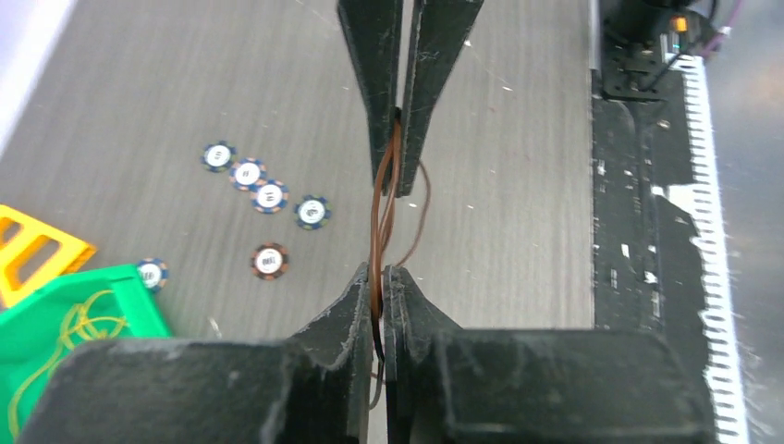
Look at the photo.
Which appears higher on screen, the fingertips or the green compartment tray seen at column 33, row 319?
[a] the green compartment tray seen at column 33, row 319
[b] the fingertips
[b]
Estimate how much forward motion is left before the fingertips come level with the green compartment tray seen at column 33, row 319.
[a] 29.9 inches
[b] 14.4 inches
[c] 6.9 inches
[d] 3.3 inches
[d]
